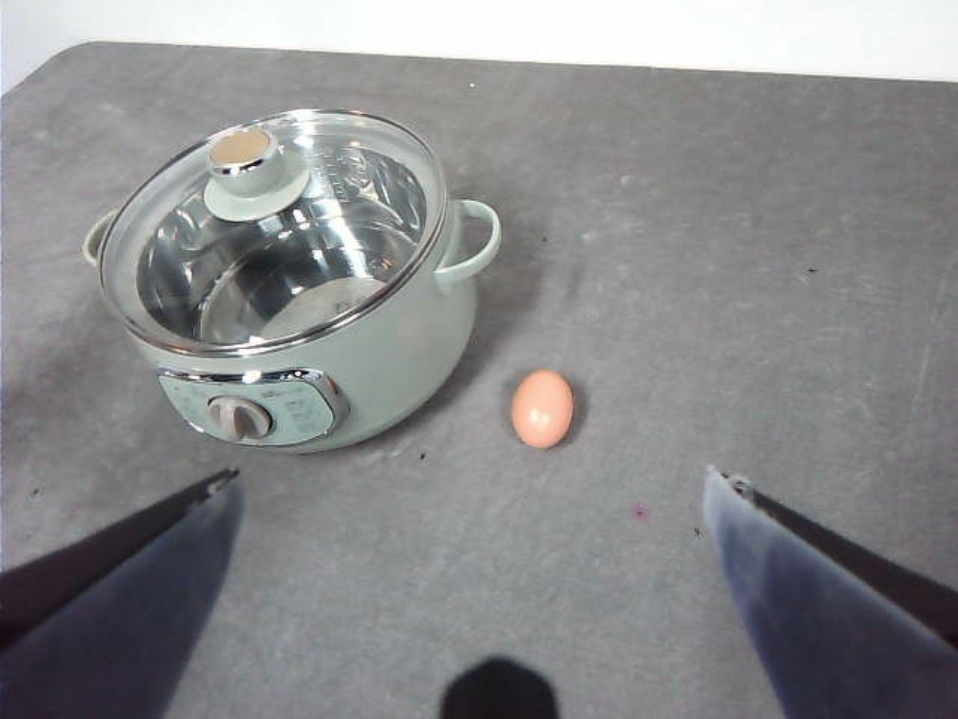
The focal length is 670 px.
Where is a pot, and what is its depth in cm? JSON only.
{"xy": [298, 345], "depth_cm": 39.5}
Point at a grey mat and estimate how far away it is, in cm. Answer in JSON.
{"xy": [750, 225], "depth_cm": 58.2}
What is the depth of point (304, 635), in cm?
42.4
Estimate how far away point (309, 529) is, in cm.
46.7
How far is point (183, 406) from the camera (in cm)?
44.2
